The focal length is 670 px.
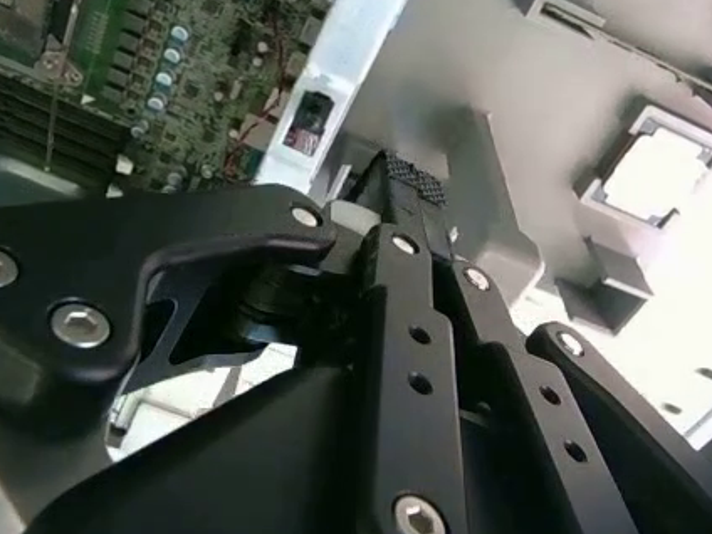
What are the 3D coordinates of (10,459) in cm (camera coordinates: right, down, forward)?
(-3.5, 2.0, 6.8)

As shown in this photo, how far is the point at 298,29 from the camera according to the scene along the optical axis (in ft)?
1.058

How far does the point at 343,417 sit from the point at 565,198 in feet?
1.090

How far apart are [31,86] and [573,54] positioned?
287 mm

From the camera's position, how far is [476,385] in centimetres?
10.9

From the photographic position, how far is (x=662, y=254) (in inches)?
16.27

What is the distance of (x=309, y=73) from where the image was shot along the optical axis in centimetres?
18.6

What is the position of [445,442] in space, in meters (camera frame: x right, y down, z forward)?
(0.011, 0.020, 0.079)

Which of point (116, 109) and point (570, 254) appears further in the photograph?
point (570, 254)

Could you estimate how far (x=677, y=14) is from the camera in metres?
0.326

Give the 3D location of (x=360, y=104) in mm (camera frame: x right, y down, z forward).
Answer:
(2, -89, 360)

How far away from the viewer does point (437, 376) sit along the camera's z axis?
0.090 metres

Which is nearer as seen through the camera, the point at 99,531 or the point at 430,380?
the point at 99,531

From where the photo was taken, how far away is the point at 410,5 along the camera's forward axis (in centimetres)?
32.8

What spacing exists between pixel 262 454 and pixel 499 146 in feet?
1.057

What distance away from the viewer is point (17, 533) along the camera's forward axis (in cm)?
6.4

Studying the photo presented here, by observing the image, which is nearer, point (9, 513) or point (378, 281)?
point (9, 513)

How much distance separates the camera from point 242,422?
0.078m

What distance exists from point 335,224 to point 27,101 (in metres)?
0.291

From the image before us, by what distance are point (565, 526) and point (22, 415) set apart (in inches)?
2.38

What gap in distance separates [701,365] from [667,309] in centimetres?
6.1

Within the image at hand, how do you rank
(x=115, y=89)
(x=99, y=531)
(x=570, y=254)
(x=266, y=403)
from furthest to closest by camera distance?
1. (x=570, y=254)
2. (x=115, y=89)
3. (x=266, y=403)
4. (x=99, y=531)

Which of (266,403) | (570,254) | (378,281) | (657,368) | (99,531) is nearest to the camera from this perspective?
(99,531)
